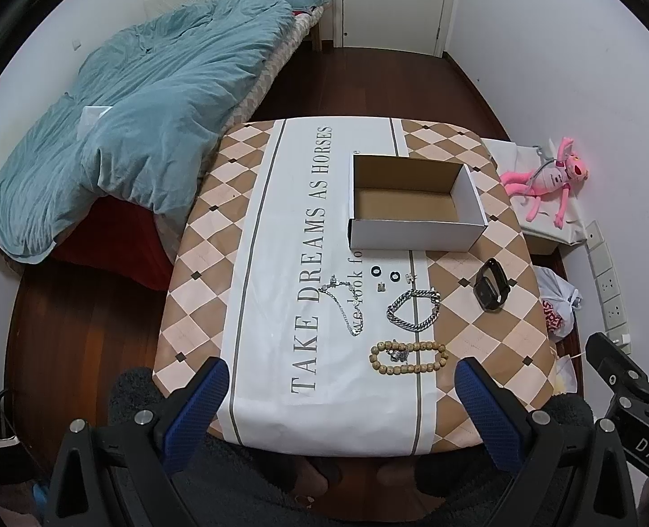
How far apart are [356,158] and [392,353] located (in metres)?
0.27

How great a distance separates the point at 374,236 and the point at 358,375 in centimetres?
17.4

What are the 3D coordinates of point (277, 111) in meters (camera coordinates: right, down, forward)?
(-0.262, -0.819, 1.305)

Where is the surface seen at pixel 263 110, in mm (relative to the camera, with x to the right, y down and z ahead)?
(-342, -837, 1318)

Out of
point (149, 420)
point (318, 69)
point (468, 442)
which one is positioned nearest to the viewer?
point (149, 420)

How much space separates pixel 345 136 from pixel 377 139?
0.06 metres

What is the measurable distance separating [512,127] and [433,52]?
1.35m

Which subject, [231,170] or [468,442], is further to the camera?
[231,170]

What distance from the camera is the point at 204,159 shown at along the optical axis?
46.2 cm

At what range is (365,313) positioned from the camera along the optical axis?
338 millimetres

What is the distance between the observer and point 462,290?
0.34 metres

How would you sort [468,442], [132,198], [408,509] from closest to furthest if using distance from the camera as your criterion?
[468,442] < [132,198] < [408,509]

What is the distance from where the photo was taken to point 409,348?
1.015 feet

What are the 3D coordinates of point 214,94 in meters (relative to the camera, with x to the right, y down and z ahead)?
(-0.234, -0.354, 0.462)

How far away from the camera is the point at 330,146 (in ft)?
1.60

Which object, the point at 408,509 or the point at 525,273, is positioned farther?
the point at 408,509

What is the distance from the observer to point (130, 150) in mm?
341

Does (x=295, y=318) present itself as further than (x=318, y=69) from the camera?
No

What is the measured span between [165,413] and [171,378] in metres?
0.30

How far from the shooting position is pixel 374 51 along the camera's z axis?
69.43 inches

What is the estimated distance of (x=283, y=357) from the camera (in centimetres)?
31.7

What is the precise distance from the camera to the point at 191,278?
374 millimetres

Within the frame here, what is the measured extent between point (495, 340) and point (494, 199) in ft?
0.85
